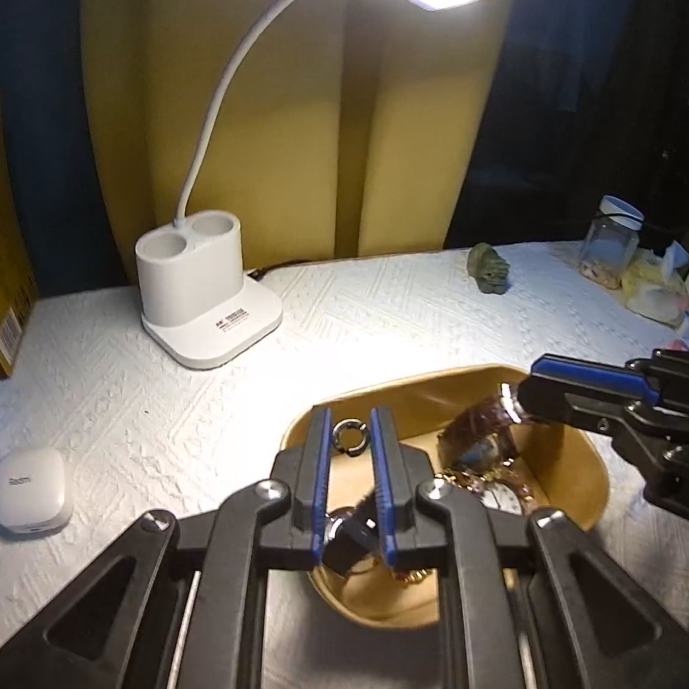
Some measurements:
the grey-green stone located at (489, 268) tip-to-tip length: 6.1 centimetres
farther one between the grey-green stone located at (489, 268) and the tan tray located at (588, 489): the grey-green stone
